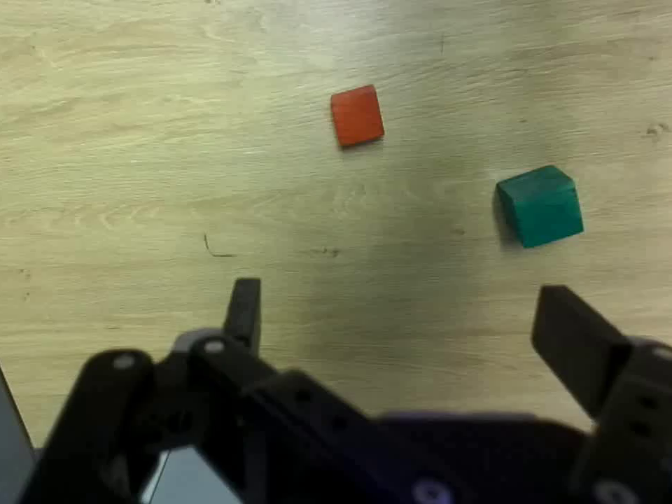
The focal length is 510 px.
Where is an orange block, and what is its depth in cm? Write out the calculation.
Position in the image: (354, 107)
Edges: (350, 90), (363, 141)
Apparent size = √((363 - 350)² + (141 - 90)²) = 53 px
Physical size ≈ 4.3 cm
Depth = focal length · physical size / apparent size = 510 · 4.3 / 53 = 41.4 cm
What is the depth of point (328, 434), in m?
0.083
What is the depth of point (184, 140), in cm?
48.0
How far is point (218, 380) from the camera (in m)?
0.106
